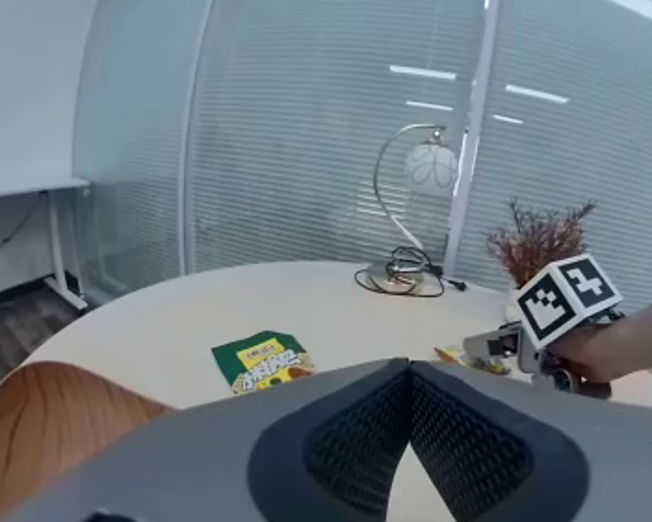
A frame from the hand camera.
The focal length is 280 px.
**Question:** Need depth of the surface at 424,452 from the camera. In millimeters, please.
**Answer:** 96 millimeters

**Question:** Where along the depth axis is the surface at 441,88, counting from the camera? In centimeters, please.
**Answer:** 68.7 centimeters

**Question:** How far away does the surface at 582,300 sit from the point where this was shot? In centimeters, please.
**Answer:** 18.2 centimeters

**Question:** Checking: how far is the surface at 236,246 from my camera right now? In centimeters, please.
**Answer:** 111.5 centimeters

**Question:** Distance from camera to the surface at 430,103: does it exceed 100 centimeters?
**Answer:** no

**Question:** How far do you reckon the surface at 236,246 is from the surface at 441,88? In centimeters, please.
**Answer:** 91.8 centimeters

